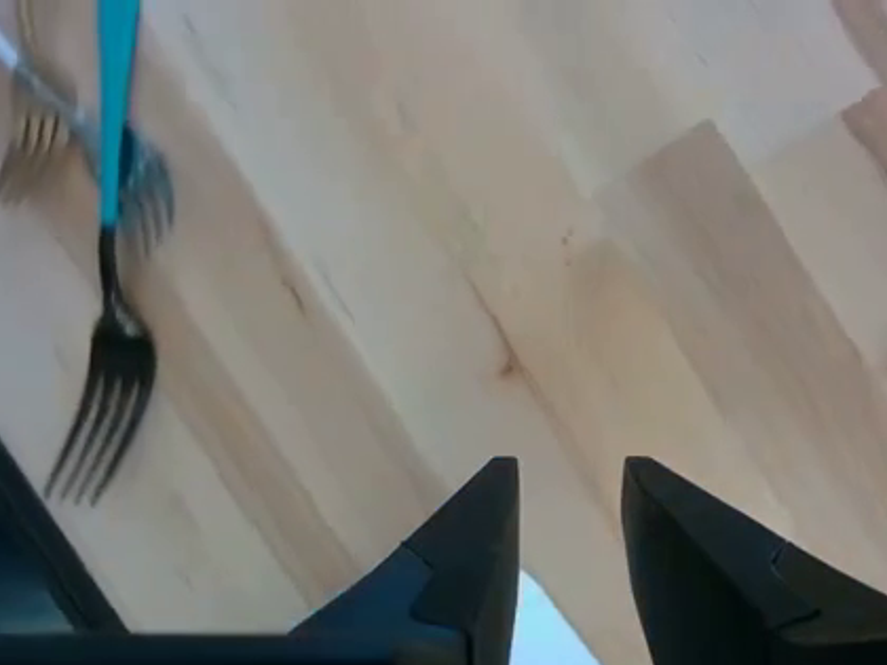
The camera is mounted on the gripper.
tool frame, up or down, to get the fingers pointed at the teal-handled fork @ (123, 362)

down

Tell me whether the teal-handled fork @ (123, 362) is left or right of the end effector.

left

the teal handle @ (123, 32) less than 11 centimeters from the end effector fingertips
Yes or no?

no

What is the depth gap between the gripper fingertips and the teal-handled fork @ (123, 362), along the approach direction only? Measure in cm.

13.5

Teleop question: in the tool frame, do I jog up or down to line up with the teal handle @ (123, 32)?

up

